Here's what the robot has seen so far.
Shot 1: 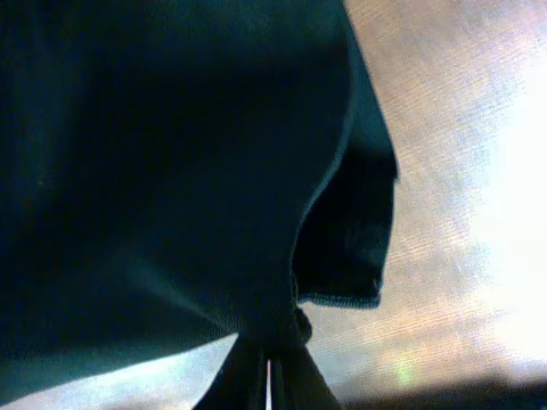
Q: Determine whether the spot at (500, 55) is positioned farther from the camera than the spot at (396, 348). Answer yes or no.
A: No
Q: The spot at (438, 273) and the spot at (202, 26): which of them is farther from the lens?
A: spot at (438, 273)
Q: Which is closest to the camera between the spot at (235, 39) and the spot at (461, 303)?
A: spot at (235, 39)
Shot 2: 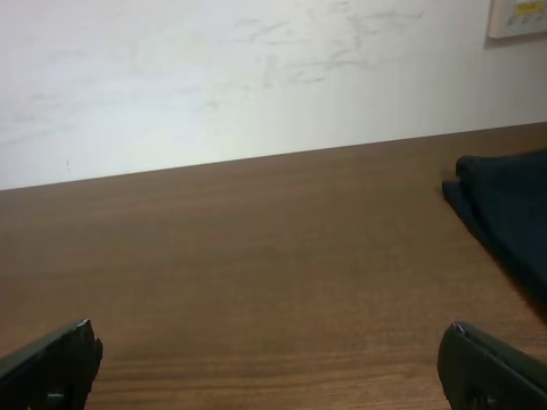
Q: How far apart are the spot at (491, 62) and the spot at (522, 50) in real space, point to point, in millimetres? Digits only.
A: 47
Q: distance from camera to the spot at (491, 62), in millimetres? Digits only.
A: 563
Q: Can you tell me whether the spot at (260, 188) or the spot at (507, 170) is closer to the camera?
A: spot at (507, 170)
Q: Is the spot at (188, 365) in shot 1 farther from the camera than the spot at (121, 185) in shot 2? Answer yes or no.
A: No
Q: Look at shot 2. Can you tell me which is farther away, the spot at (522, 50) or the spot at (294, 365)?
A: spot at (522, 50)
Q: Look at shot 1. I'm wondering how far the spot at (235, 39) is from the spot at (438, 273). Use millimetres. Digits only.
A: 207
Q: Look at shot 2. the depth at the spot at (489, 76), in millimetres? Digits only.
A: 575
